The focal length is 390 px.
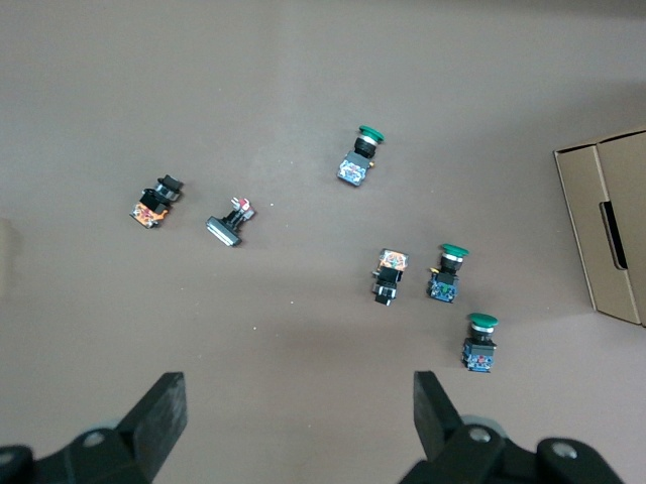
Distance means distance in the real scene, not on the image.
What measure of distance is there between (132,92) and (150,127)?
0.184 ft

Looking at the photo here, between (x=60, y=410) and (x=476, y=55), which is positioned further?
(x=60, y=410)

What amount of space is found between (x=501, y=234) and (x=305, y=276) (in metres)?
0.291

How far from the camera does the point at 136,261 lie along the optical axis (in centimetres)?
57.3

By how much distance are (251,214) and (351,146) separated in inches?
6.75

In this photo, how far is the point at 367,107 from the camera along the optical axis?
0.553 m

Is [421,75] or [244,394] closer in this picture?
[421,75]

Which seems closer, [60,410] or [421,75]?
[421,75]

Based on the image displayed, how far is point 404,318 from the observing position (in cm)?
57.4

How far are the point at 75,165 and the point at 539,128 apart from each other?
672mm

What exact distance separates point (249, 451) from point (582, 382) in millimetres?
512

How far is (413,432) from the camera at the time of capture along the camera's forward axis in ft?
1.923

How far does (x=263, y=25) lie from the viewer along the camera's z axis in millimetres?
547

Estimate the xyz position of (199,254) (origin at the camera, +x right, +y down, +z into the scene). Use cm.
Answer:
(-18.5, 1.6, 57.1)

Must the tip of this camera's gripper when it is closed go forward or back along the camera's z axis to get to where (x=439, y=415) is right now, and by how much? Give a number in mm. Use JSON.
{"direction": "back", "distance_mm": 47}

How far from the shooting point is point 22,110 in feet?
1.834

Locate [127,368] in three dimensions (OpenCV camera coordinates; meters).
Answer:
(-0.299, 0.189, 0.585)

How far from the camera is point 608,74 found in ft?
1.790

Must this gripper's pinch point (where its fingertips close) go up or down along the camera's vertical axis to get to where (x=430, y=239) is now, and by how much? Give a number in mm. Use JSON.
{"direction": "up", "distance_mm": 66}

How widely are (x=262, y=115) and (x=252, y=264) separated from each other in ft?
0.705

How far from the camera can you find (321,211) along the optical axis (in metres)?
0.564

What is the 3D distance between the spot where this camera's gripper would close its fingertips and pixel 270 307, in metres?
0.419

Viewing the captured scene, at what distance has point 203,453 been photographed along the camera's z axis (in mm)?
593

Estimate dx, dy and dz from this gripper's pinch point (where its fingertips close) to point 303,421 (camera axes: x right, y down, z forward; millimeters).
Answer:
(-23, 210, 424)

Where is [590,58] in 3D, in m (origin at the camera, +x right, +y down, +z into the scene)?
(0.374, -0.260, 0.544)
